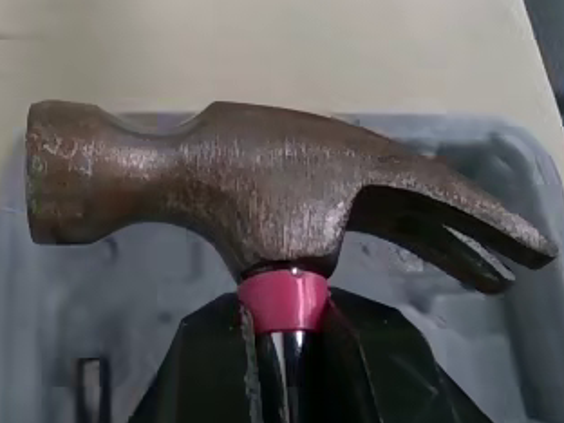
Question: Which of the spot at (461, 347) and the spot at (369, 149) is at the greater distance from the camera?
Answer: spot at (461, 347)

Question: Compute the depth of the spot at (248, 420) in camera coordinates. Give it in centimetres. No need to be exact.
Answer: 7

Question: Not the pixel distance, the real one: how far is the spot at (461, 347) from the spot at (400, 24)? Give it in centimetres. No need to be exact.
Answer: 10

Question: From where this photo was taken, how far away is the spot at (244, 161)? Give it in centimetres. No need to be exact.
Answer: 10

